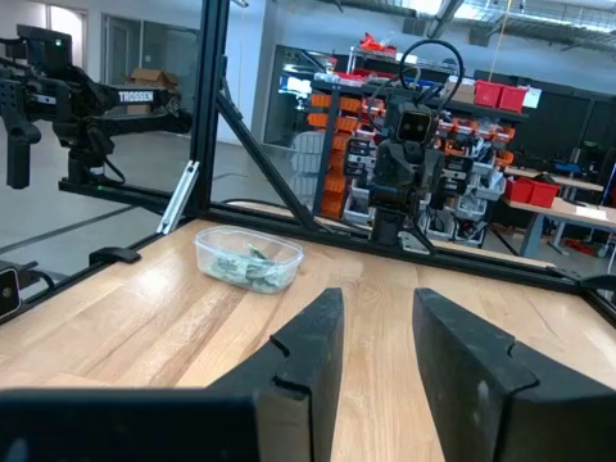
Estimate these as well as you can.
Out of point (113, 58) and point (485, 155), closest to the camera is point (485, 155).
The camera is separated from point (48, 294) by 0.46 m.
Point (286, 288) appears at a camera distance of 0.57 m.
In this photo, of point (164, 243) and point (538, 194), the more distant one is point (538, 194).
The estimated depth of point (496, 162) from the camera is 2.15 m.
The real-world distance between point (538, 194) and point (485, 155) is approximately 0.35 m.
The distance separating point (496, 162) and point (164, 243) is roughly 1.97 m.
